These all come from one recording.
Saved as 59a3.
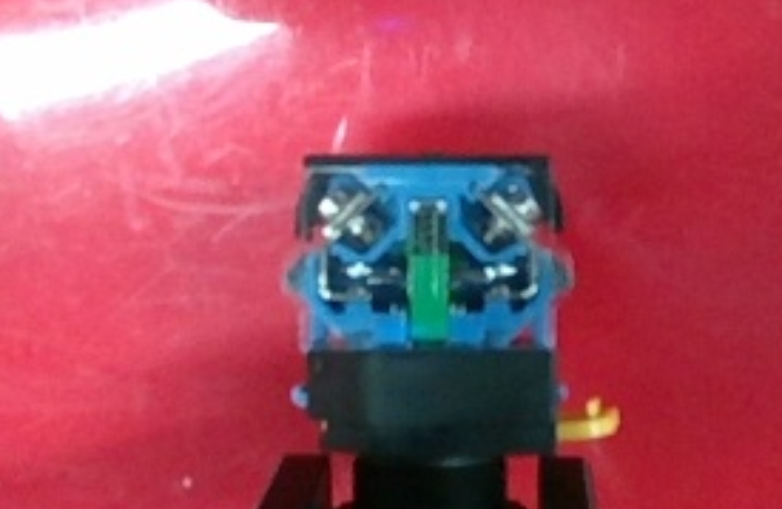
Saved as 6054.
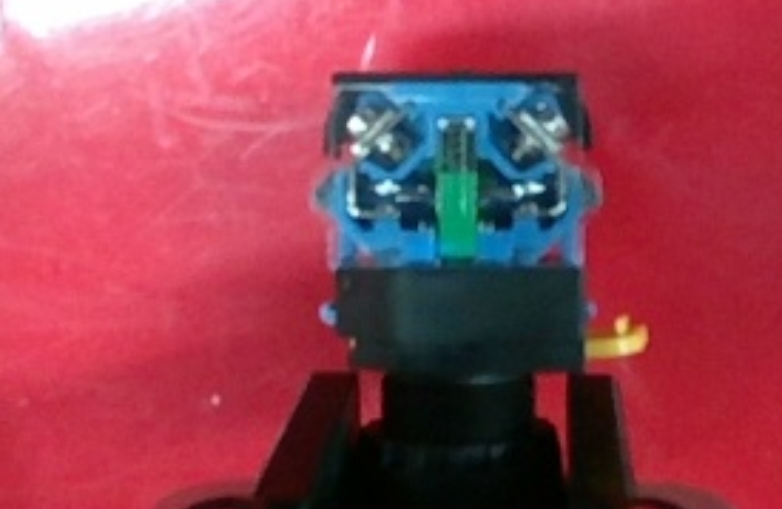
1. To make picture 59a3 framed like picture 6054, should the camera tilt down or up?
down
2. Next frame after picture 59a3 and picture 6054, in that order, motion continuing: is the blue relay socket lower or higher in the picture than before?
higher
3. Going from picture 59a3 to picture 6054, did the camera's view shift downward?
yes
